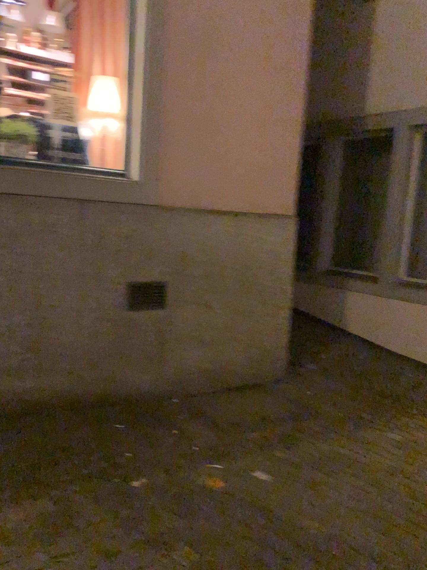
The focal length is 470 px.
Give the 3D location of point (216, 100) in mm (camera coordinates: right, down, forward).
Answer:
(22, -1270, 3371)

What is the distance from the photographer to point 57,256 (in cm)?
291

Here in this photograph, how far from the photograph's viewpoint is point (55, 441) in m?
2.63

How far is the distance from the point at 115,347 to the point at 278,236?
155 cm

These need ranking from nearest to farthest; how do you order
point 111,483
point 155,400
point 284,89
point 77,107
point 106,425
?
1. point 111,483
2. point 106,425
3. point 77,107
4. point 155,400
5. point 284,89

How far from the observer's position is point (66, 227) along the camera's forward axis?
2.93 m

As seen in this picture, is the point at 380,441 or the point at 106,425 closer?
the point at 106,425

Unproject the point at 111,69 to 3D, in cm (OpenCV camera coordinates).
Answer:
(-72, -148, 334)

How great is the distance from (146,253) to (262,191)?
42.6 inches

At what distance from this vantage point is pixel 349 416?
11.5 ft

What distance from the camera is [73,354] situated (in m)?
3.04

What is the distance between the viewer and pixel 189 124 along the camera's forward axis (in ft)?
10.8

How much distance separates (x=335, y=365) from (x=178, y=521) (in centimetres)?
279

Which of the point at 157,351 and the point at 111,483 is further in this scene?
the point at 157,351

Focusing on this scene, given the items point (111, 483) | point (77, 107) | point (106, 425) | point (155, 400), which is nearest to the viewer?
point (111, 483)

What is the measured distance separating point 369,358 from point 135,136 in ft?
10.4

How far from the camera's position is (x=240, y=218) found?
359 cm

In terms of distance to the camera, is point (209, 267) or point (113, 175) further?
point (209, 267)

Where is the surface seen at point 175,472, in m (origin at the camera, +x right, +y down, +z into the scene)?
(-0.19, 1.01, 2.48)

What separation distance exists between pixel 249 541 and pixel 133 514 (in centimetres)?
51

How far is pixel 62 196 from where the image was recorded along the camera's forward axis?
9.54ft

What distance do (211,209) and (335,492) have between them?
6.59 ft

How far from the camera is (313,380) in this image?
13.5 ft
